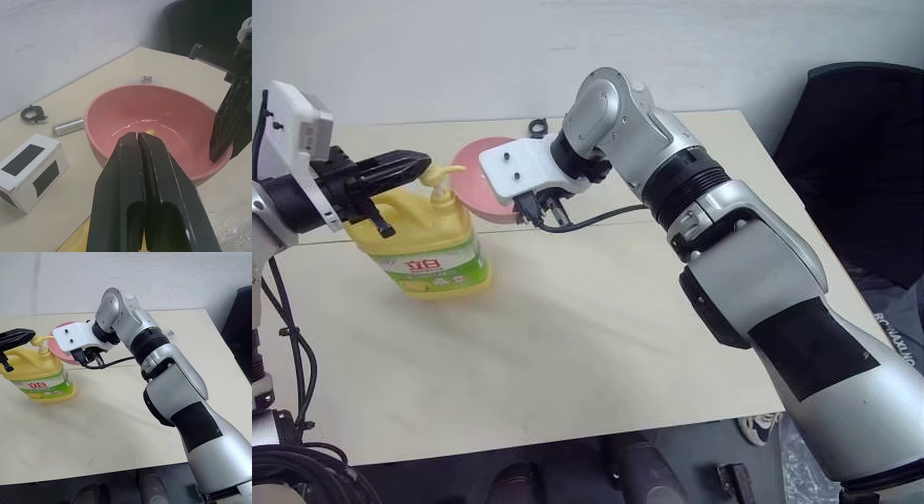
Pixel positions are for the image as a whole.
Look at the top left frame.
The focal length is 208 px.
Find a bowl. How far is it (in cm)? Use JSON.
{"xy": [157, 118], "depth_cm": 25.7}
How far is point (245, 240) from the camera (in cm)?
27.5
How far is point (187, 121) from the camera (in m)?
0.240
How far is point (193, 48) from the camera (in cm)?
17.7
